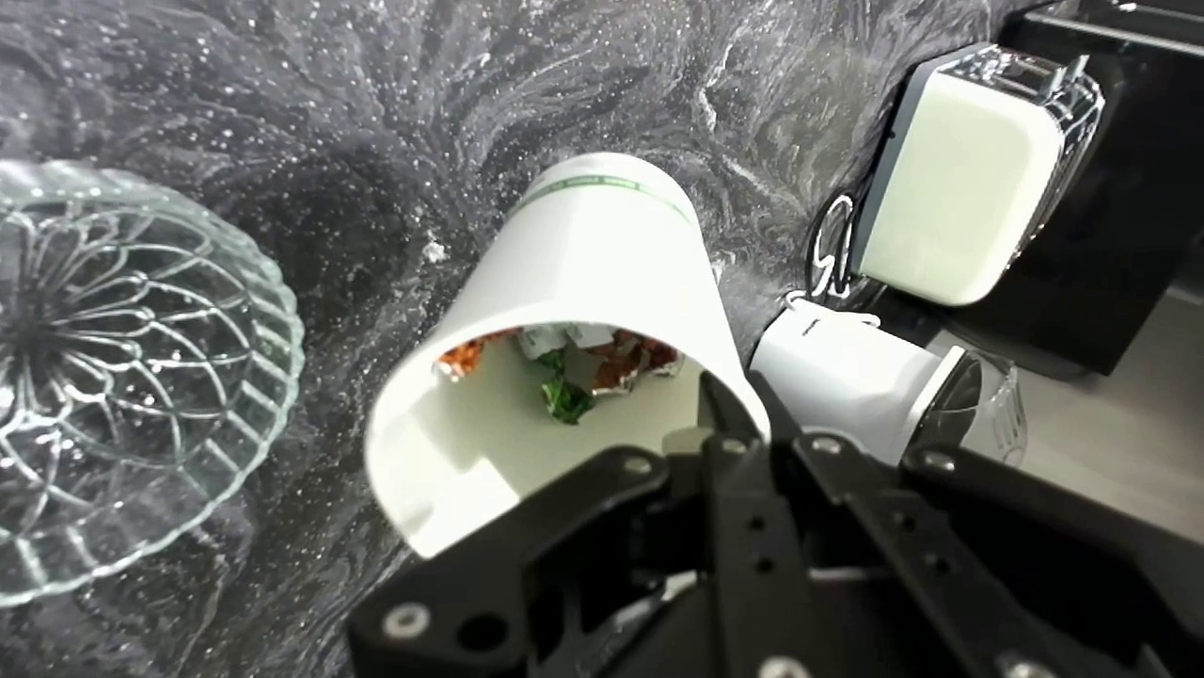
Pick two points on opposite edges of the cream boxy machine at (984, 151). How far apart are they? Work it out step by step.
Physical size ≈ 31.9 cm
Edge pixels: (926, 299), (1023, 54)
Size in pixels = √((1023 − 926)² + (299 − 54)²) = 264 px
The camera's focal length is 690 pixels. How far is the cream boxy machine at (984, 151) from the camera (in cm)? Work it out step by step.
Depth = focal length × physical size ÷ size in pixels = 690 × 31.9 ÷ 264 = 83.4 cm
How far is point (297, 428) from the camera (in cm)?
32.3
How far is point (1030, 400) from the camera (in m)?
1.101
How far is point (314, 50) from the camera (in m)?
0.251
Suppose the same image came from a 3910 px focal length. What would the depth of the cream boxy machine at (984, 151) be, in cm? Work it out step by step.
Depth = focal length × physical size ÷ size in pixels = 3910 × 31.9 ÷ 264 = 472.5 cm
